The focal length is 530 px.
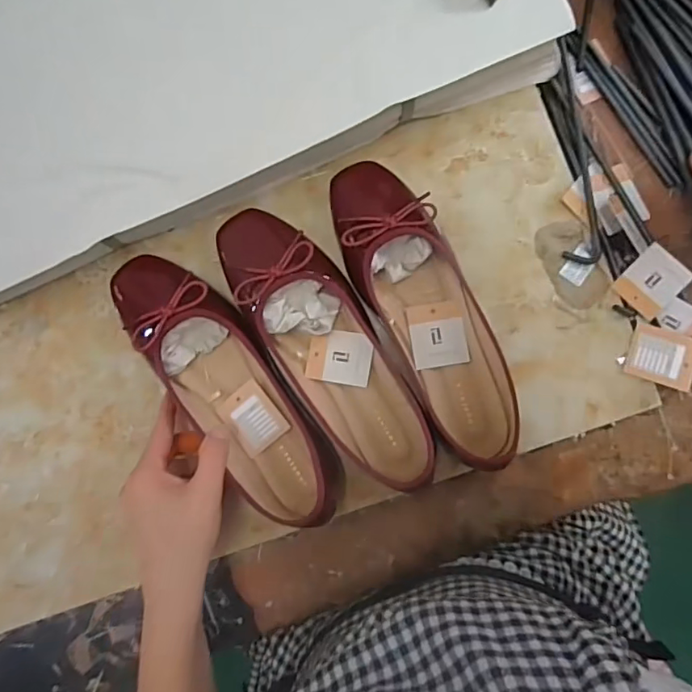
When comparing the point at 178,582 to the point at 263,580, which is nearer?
the point at 178,582

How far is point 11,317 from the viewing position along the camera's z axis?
457 mm

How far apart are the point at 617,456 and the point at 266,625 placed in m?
0.325

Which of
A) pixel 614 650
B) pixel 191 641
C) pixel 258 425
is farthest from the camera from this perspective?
pixel 258 425

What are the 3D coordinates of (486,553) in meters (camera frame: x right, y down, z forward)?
(0.121, 0.179, 0.459)

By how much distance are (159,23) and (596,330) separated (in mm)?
434

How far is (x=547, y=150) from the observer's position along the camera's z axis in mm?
448

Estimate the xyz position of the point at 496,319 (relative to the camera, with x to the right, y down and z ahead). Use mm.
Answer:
(125, -22, 440)

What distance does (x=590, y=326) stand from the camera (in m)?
0.438

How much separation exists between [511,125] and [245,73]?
0.226m

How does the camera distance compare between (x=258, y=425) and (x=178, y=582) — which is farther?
(x=258, y=425)

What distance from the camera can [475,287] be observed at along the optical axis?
44.0 cm

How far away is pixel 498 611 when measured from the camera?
0.304 metres

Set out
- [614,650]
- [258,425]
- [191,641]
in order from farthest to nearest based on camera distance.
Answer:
[258,425], [191,641], [614,650]

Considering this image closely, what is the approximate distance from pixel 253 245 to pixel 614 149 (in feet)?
1.038

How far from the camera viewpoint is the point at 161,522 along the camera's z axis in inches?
14.34

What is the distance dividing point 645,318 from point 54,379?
50.5 centimetres

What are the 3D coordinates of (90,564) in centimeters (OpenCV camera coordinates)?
(-21.9, 18.8, 44.4)

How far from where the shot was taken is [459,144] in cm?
45.0

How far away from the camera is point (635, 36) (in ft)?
1.502

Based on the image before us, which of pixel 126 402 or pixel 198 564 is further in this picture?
pixel 126 402

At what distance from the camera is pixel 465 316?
426 millimetres

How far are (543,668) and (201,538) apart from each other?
0.224m
